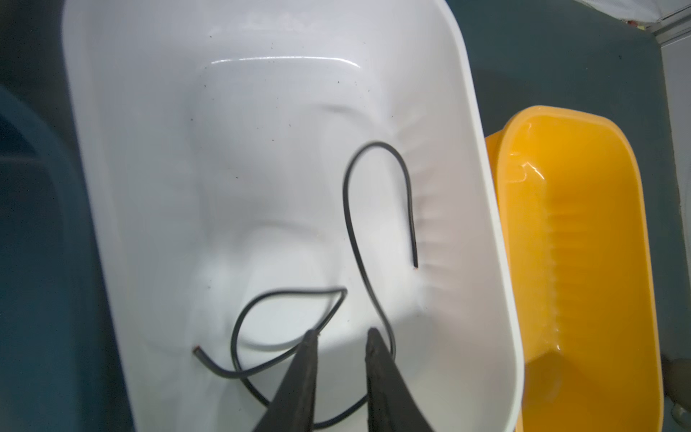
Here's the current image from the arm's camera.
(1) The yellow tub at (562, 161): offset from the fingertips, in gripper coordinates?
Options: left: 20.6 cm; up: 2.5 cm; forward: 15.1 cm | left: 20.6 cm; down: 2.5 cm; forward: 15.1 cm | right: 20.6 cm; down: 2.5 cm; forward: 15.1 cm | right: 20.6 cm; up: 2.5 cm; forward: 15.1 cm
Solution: right: 20.6 cm; up: 2.5 cm; forward: 15.1 cm
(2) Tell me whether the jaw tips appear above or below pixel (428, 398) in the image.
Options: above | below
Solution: above
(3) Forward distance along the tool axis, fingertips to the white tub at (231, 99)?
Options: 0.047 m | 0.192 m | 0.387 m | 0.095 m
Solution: 0.095 m
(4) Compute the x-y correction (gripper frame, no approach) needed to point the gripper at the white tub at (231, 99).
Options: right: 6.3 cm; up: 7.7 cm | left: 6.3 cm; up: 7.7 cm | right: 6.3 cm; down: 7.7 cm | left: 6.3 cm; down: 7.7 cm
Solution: left: 6.3 cm; up: 7.7 cm
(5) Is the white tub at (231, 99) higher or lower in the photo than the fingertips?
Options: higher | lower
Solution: higher
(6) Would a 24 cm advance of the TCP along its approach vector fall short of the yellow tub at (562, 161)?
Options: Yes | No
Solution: No
